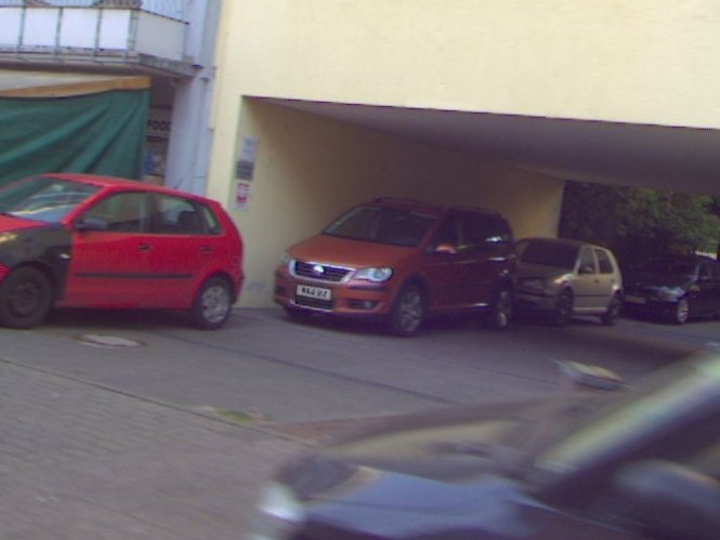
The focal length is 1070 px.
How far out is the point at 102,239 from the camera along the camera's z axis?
10.7 meters

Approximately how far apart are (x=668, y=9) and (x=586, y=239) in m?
12.6

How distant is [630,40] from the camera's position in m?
10.6

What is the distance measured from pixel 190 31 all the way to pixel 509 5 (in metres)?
4.67

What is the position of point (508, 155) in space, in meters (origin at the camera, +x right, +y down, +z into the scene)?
(2.36, -1.75, 16.66)

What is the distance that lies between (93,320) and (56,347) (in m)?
2.60

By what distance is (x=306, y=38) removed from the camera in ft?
43.0

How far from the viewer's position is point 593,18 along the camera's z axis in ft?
35.4

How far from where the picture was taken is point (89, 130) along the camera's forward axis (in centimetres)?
1313

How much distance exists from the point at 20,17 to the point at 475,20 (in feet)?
21.7

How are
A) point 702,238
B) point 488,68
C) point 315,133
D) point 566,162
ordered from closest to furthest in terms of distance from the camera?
1. point 488,68
2. point 315,133
3. point 566,162
4. point 702,238

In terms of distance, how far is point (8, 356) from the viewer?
8545mm

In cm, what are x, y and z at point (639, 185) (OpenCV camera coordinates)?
(518, -151, 1931)

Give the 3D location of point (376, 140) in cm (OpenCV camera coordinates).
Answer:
(28, -190, 1614)

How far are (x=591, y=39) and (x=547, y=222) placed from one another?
10.3 metres

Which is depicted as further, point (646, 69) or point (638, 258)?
point (638, 258)

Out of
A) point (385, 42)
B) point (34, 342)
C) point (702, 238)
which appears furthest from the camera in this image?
point (702, 238)

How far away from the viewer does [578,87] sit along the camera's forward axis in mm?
10894

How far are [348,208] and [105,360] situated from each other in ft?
23.6

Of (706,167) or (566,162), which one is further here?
(566,162)

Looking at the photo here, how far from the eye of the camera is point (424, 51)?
12045 millimetres

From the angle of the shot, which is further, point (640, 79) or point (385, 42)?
point (385, 42)

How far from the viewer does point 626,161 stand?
49.1ft
